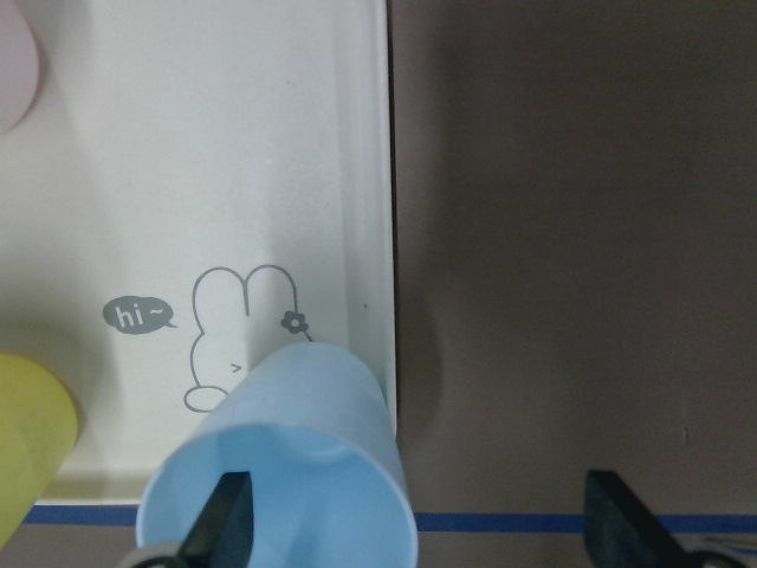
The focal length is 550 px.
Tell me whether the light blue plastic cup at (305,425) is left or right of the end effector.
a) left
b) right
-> a
